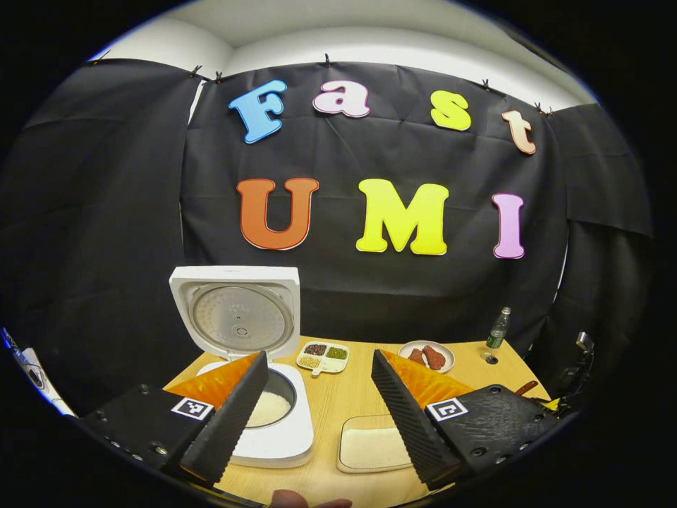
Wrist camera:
- Which one is deeper in the image, the point at (268, 281) or the point at (515, 303)?
- The point at (515, 303).
- Report the depth value at the point at (483, 118). Report lengths in centimetres.
- About 63.6 centimetres.
- How far does the camera sit from the point at (208, 147), in centimetres?
- About 72.5 centimetres.
- Find the depth of the point at (163, 332). Report lengths in centimetres.
- About 65.5 centimetres.
- Tell me how far it is between the point at (330, 306) and the point at (515, 303). Report lengths in centimetres.
- About 79.4 centimetres.
